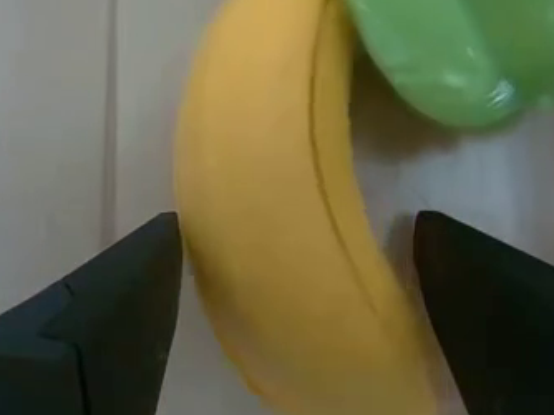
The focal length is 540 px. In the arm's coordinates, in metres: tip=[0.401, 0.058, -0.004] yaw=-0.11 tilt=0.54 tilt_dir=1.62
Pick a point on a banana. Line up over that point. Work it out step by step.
Banana: pixel (311, 311)
Where the gripper would land: (302, 230)
Offset right in the image ≈ 0.001 m
Offset up in the image ≈ -0.013 m
Image right, in the arm's axes = (cos(yaw), sin(yaw)) = (cos(-0.11), sin(-0.11)) = (0.994, -0.110)
Image up, in the arm's axes = (-sin(yaw), cos(yaw)) = (0.110, 0.994)
Move = offset right × image right + offset up × image up = 0.001 × (0.994, -0.110) + (-0.013) × (0.110, 0.994) = (0.000, -0.013) m
New position = tip + move = (0.401, 0.058) + (0.000, -0.013) = (0.401, 0.045) m
Distance to move = √(0.000² + (-0.013)²) = 0.013 m
Lined up before moving (within 0.02 m)? 0.013 < 0.02, so yes
